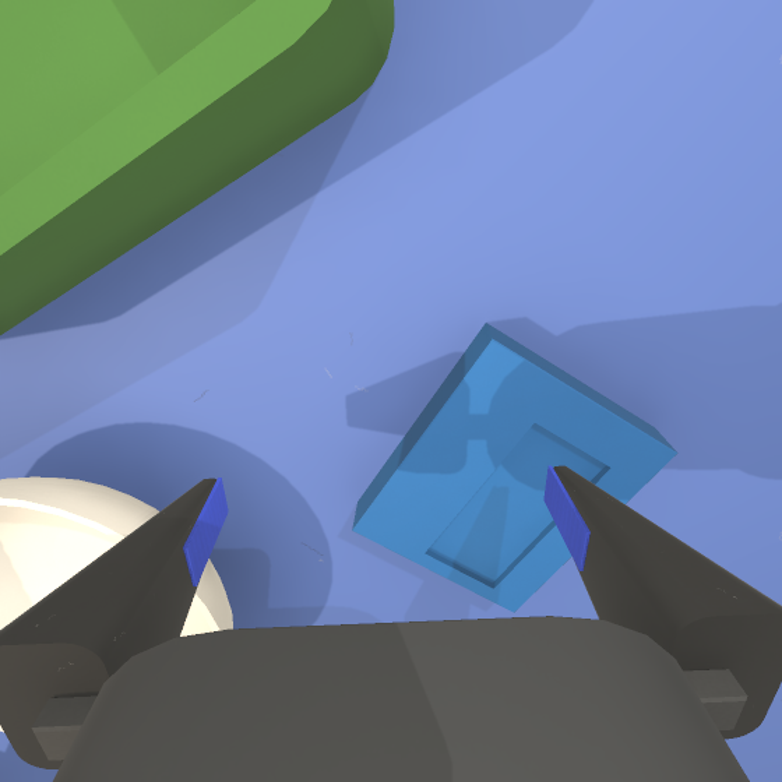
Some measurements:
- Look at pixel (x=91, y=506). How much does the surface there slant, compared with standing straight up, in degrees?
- 10 deg.
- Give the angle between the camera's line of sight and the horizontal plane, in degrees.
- 65 deg.
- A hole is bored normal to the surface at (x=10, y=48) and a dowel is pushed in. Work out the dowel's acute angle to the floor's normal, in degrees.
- 0 deg.
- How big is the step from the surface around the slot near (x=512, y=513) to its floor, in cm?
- 0.3 cm.
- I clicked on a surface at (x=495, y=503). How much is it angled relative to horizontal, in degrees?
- 0 deg.
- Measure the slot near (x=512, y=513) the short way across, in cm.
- 3.3 cm.
